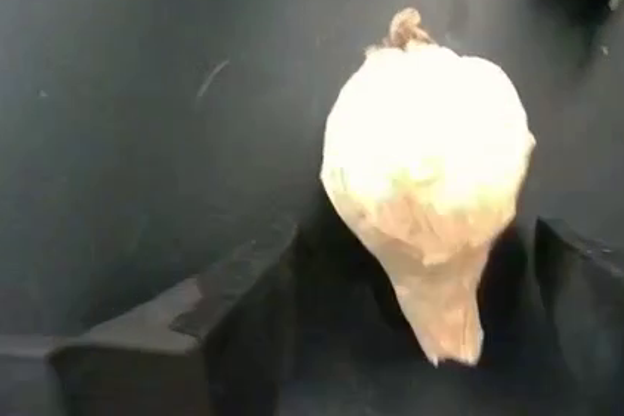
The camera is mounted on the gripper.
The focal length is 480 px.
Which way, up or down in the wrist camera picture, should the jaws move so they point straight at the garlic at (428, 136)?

up

